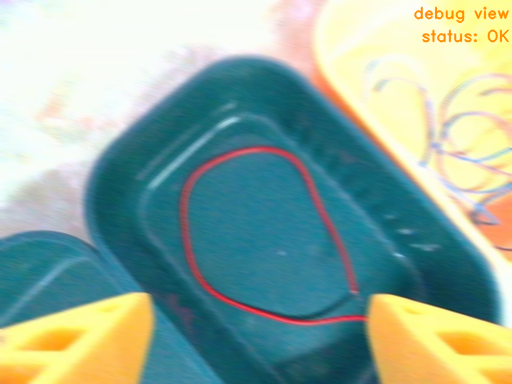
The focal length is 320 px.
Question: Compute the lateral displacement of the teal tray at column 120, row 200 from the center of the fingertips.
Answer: 0.095 m to the left.

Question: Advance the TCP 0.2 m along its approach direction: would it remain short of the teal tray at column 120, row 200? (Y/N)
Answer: N.

